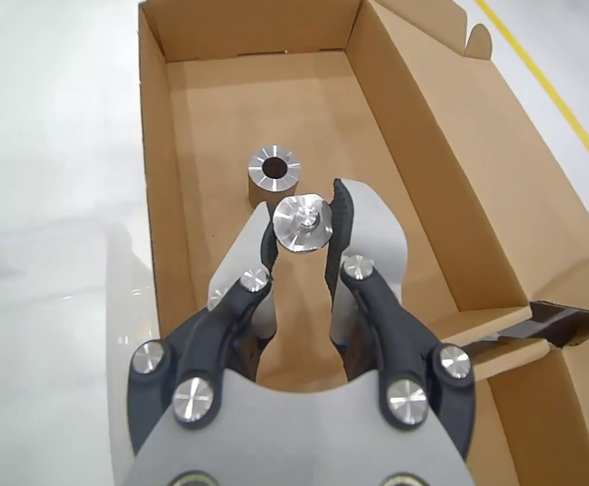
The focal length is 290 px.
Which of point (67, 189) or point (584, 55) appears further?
point (584, 55)

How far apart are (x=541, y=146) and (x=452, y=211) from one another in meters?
0.25

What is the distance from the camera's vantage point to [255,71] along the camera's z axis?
286 mm

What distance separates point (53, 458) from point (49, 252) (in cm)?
13.6

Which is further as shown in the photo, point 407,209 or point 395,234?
point 407,209

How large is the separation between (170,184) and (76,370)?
138 millimetres

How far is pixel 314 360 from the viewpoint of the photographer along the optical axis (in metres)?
0.21

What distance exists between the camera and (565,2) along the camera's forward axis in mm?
1759

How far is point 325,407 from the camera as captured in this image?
2.43 inches

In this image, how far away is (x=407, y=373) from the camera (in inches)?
2.55

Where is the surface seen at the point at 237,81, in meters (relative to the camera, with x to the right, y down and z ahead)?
(-0.061, -0.166, 0.280)

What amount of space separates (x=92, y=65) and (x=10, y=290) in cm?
22.4

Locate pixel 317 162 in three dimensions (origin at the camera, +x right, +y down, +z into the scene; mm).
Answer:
(19, -74, 261)

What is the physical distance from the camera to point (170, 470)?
0.06 metres

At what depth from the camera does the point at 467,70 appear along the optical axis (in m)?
0.33

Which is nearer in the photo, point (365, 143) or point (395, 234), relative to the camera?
point (395, 234)

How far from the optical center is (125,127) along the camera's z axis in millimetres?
258
